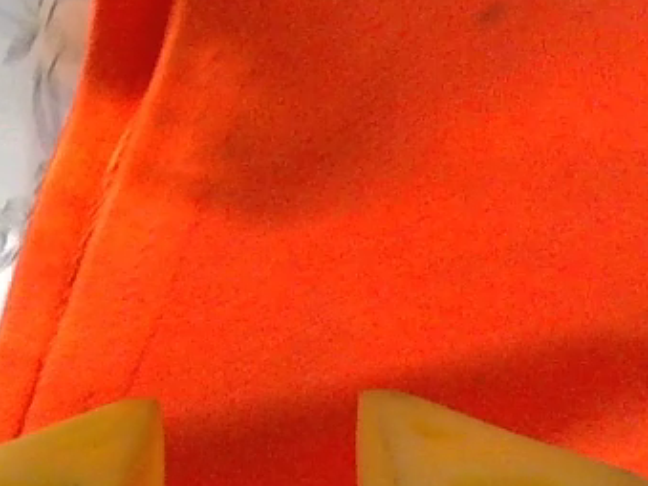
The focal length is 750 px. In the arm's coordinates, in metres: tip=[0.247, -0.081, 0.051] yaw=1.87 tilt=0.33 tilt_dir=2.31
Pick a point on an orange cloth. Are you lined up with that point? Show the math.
Orange cloth: at (463, 111)
Where the gripper would land: (194, 297)
Gap right in the image ≈ 0.049 m
Gap up in the image ≈ 0.029 m
Image right, in the arm's axes = (cos(yaw), sin(yaw)) = (cos(1.87), sin(1.87)) = (-0.295, 0.956)
Image up, in the arm's axes = (-sin(yaw), cos(yaw)) = (-0.956, -0.295)
Move = gap right · image right + gap up · image up = 0.049 · (-0.295, 0.956) + 0.029 · (-0.956, -0.295) = (-0.042, 0.038) m
Target = tip + move = (0.247, -0.081) + (-0.042, 0.038) = (0.205, -0.043) m
Distance to move = √((-0.042)² + 0.038²) = 0.057 m
Lined up (within 0.02 m)? 0.057 ≥ 0.02, so no
